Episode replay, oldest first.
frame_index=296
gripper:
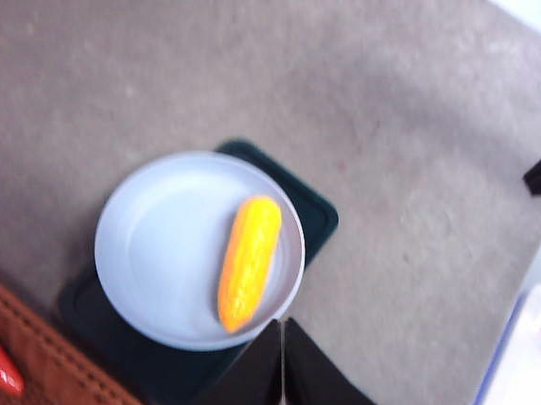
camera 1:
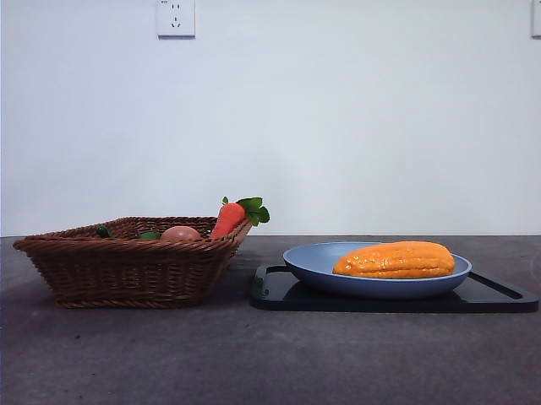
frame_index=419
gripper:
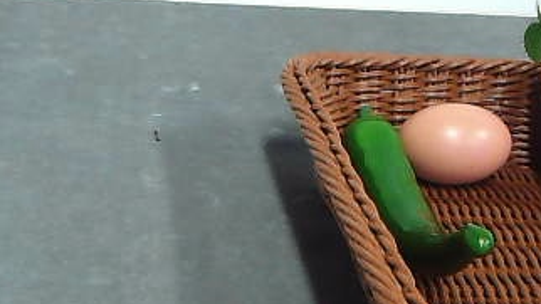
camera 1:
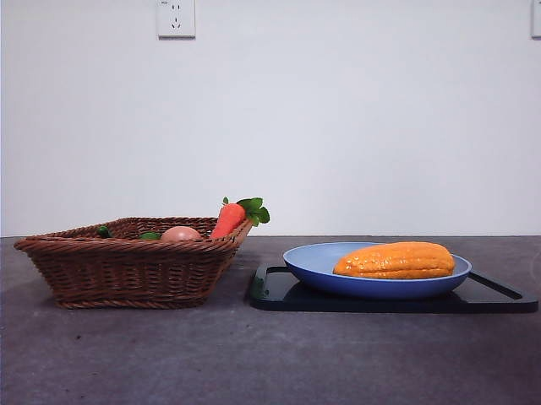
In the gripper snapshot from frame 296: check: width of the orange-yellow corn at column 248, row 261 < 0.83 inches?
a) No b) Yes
a)
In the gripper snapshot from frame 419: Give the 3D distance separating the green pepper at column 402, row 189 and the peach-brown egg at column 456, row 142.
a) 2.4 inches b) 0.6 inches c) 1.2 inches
a)
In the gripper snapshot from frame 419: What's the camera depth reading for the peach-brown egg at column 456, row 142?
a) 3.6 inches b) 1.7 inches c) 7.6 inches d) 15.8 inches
d)
